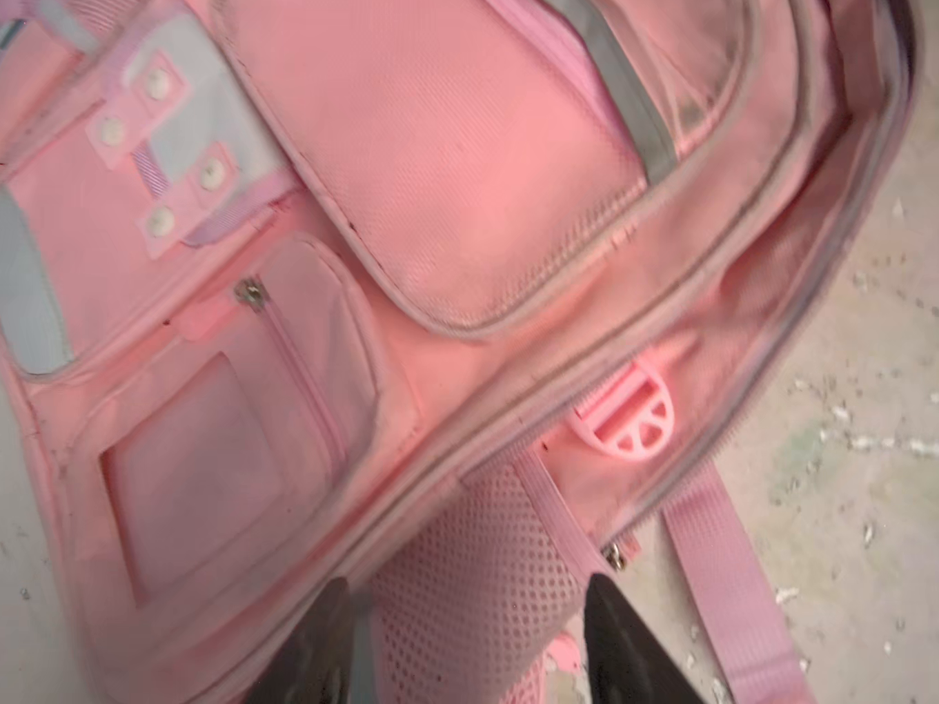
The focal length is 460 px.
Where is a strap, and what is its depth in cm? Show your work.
Position in the image: (742, 616)
Edge pixels: (697, 608), (766, 580)
Span in the image = sqrt((766 - 697)^2 + (608 - 580)^2) = 74 px
Actual span ≈ 2.8 cm
Depth = focal length * actual span / span in the image = 460 * 2.8 / 74 = 17.4 cm
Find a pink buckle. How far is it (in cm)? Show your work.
Position in the image: (622, 417)
Edge pixels: (593, 447), (668, 389)
Span in the image = sqrt((668 - 593)^2 + (447 - 389)^2) = 95 px
Actual span ≈ 2.8 cm
Depth = focal length * actual span / span in the image = 460 * 2.8 / 95 = 13.6 cm
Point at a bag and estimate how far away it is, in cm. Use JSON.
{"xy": [434, 161], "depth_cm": 16.3}
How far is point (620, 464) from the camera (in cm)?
13.5
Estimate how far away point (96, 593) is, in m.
0.19
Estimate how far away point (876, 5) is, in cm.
13.8
